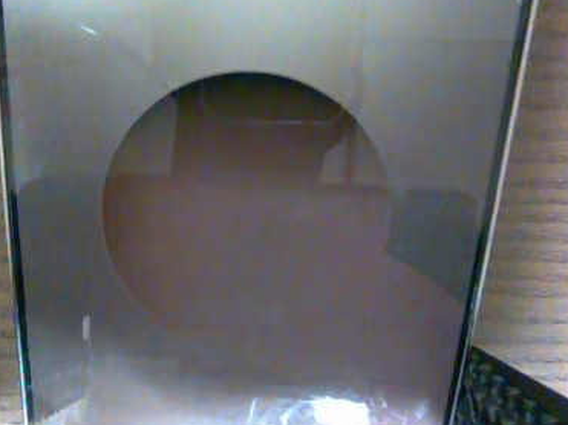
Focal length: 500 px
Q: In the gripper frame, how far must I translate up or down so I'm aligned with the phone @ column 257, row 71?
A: up 56 mm
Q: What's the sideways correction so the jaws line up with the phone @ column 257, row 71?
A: right 7 mm
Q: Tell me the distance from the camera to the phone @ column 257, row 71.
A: approximately 77 mm
